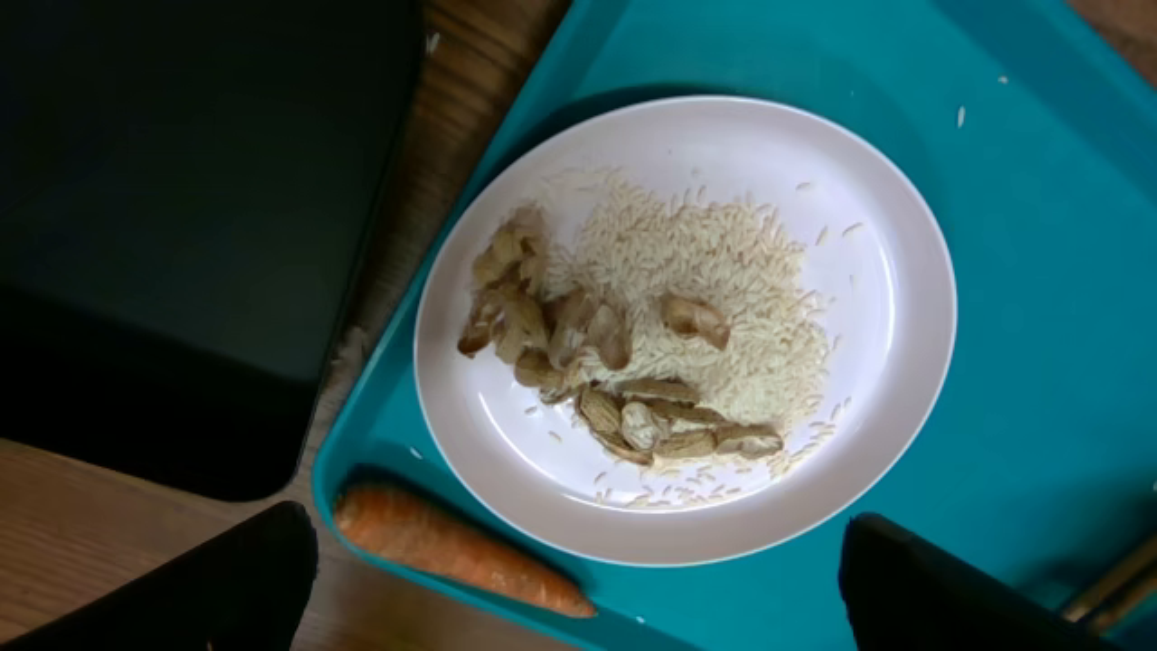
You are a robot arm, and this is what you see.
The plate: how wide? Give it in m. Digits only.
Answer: 0.182
